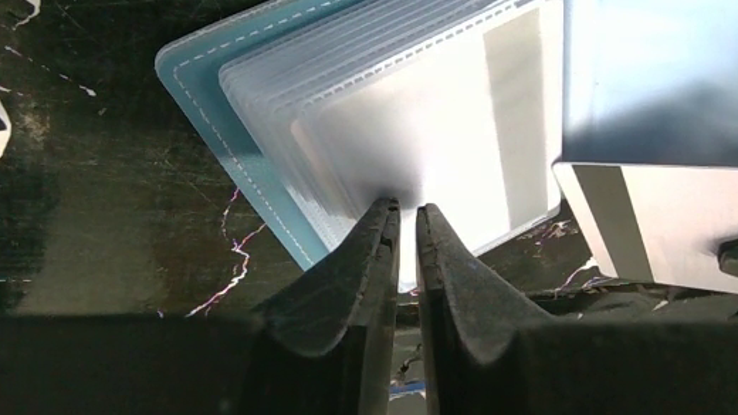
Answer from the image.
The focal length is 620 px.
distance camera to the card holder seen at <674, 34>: 0.14m
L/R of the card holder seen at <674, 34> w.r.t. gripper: Right
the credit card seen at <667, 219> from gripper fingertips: 0.08m
